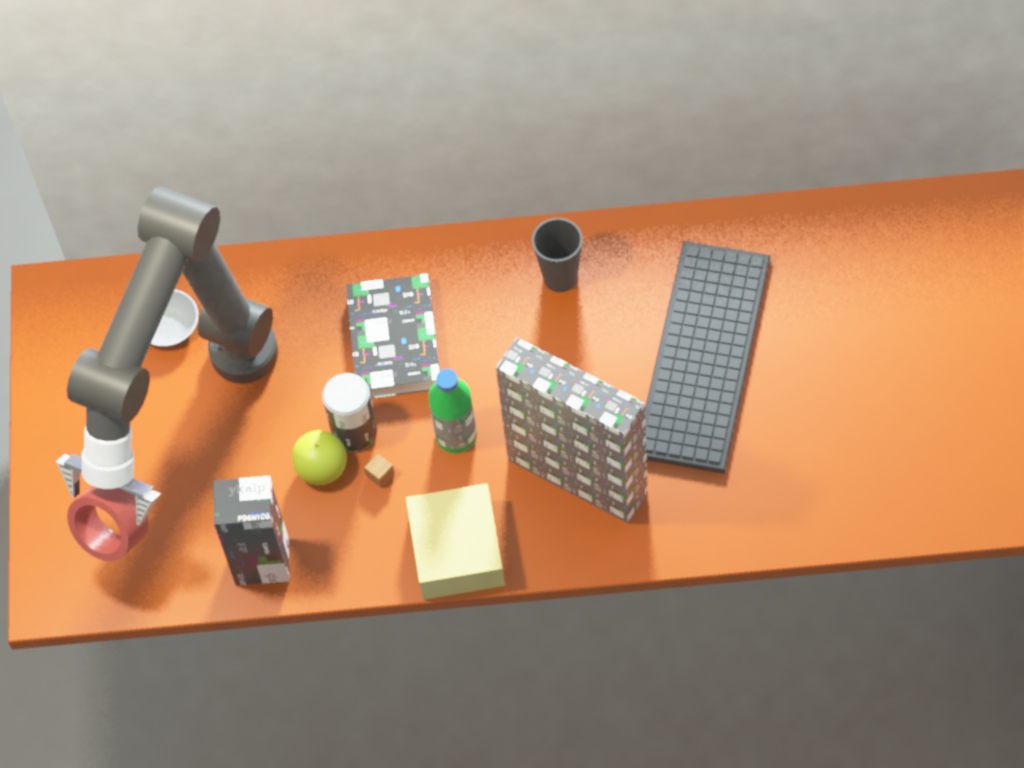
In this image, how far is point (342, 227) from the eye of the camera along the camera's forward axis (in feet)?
15.659

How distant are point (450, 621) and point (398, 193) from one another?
778mm

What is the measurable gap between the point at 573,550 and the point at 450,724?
38.56 inches

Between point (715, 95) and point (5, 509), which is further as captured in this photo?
point (5, 509)

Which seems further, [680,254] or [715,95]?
[715,95]

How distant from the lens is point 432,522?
394.2 centimetres

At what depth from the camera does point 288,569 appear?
13.035ft

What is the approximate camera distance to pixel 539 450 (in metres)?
3.950

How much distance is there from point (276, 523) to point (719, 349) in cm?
69.8

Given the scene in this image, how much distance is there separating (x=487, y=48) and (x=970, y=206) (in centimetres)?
77.0

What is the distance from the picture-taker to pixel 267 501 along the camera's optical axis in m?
3.814

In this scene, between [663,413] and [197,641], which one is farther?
[197,641]

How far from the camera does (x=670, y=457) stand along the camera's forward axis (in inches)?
158.17

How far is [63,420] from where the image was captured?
4.117 metres

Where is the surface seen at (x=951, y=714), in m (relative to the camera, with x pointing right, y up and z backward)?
(0.744, -0.559, -4.826)

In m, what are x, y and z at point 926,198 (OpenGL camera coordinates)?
(0.612, 0.274, -4.209)

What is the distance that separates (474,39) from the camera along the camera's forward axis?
170.25 inches
